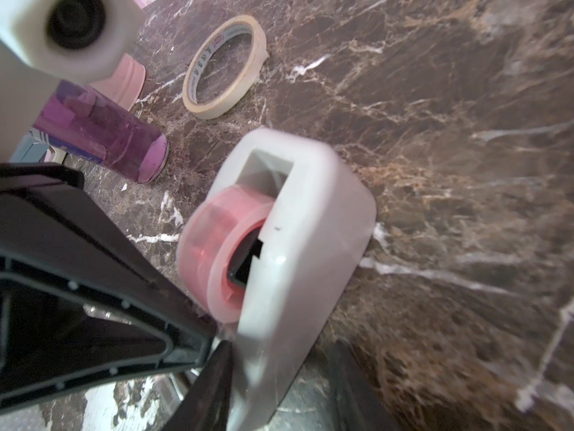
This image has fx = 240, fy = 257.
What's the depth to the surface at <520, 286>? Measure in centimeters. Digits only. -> 8
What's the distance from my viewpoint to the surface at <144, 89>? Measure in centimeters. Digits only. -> 31
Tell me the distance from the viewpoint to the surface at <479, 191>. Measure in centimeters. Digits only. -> 10
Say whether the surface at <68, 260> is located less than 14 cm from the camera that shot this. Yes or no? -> Yes.
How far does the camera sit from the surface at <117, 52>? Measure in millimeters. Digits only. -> 79
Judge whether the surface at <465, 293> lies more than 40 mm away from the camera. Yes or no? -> Yes.
